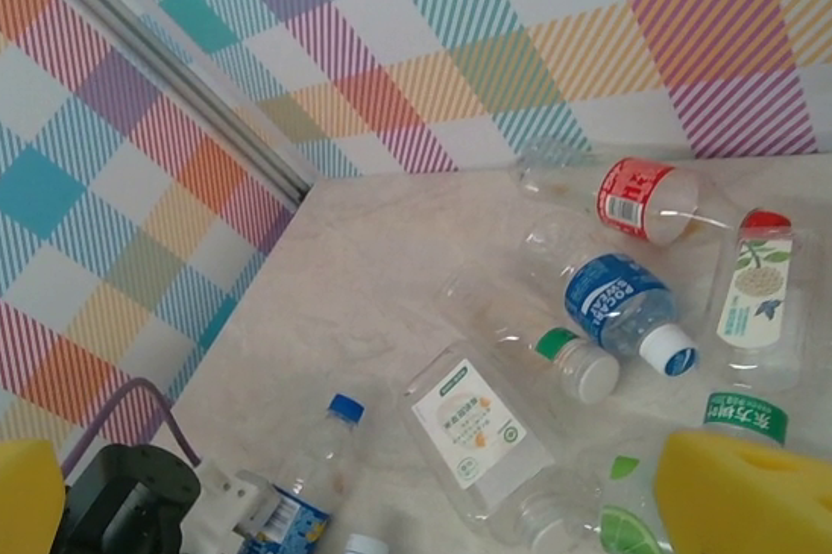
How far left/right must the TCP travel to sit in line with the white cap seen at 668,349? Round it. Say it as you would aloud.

twenty-one centimetres right

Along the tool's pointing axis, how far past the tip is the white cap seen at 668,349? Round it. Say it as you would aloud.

twenty-five centimetres

